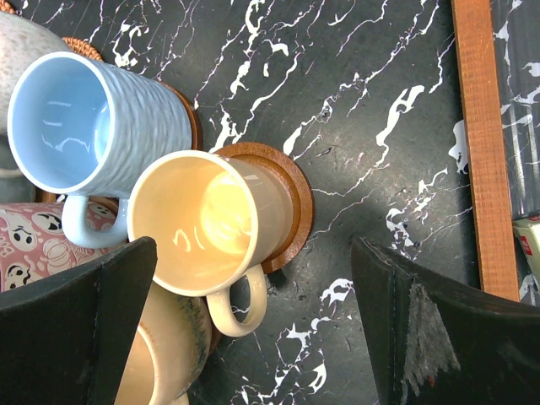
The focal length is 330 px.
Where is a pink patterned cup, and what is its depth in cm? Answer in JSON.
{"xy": [36, 251], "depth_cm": 21.4}
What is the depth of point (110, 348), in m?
0.103
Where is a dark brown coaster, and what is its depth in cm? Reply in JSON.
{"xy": [272, 159], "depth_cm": 26.3}
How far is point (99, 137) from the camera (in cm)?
27.4
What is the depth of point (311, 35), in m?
0.263
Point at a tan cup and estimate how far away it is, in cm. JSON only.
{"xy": [216, 213], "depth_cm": 22.7}
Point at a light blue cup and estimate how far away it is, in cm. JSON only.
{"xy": [90, 122], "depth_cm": 26.8}
